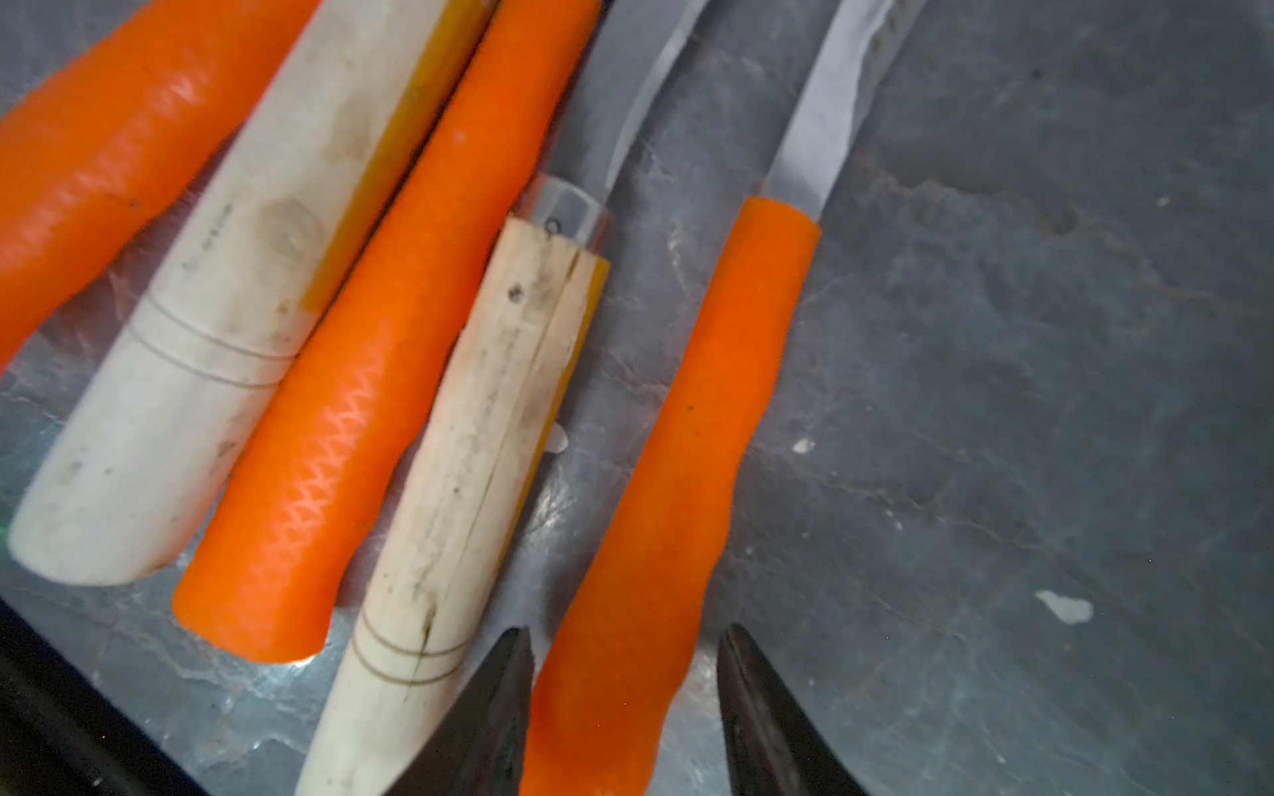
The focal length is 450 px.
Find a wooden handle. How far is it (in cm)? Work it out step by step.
Pixel: (511, 366)
Edges: (399, 504), (507, 543)
Apparent span = sqrt((507 - 399)**2 + (543 - 504)**2) = 115 px
True span ~ 2.2 cm
Depth = focal length * true span / apparent span = 450 * 2.2 / 115 = 8.6 cm
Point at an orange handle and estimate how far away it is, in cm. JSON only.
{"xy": [347, 412], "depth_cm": 8.9}
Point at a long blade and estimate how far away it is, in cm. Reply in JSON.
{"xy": [869, 28], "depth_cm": 8.5}
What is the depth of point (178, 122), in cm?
9.0
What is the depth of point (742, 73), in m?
0.09
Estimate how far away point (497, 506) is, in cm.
8.7
